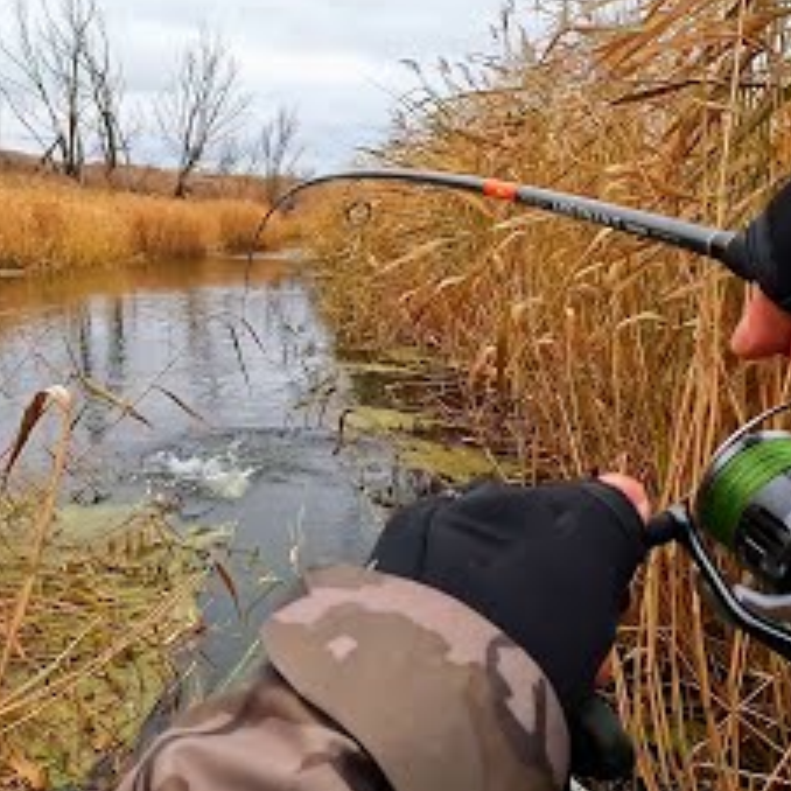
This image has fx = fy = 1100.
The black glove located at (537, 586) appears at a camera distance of 40.4 centimetres.
